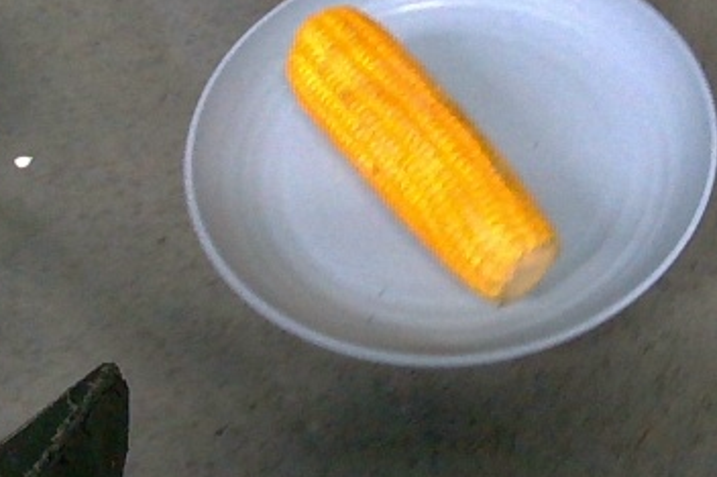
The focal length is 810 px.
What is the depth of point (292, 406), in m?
0.311
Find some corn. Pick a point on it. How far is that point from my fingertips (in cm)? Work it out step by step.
Where the fingertips would meet: at (457, 383), depth ≈ 10.0 cm
Corn: at (359, 84), depth ≈ 33.6 cm
Forward = object depth - fingertip depth = 33.6 - 10.0 = 23.6 cm
Right of the fingertips ≈ -2.2 cm
Down from the fingertips ≈ -7.1 cm
Distance = √(forward² + right² + down²) = √(23.6² + (-2.2)² + (-7.1)²) = 24.7 cm
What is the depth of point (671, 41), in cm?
35.4
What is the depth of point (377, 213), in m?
0.349
